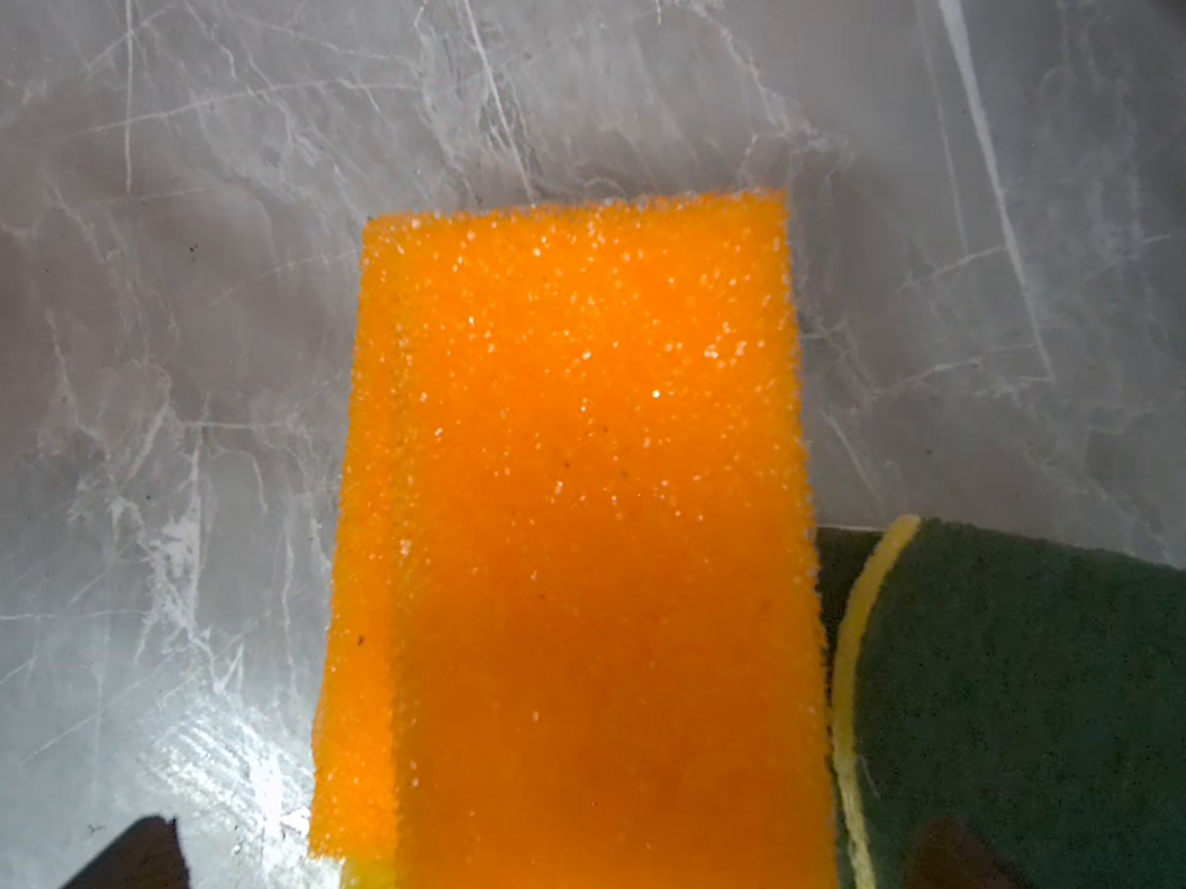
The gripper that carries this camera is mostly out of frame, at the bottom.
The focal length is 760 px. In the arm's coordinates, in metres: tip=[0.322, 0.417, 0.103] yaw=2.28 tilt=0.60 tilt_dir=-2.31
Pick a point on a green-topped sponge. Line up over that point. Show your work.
Green-topped sponge: at (1080, 764)
Where the gripper would land: (562, 794)
Error right in the picture ≈ 0.084 m
Error up in the picture ≈ 0.001 m
Picture right, in the arm's axes = (cos(yaw), sin(yaw)) = (cos(2.28), sin(2.28)) = (-0.651, 0.759)
Picture up, in the arm's axes = (-sin(yaw), cos(yaw)) = (-0.759, -0.651)
Move = error right * picture right + error up * picture up = 0.084 * (-0.651, 0.759) + 0.001 * (-0.759, -0.651) = (-0.055, 0.063) m
Target = tip + move = (0.322, 0.417) + (-0.055, 0.063) = (0.267, 0.480) m
Length of the move = sqrt((-0.055)^2 + 0.063^2) = 0.084 m
Lined up before moving (within 0.02 m)? 0.084 >= 0.02, so no
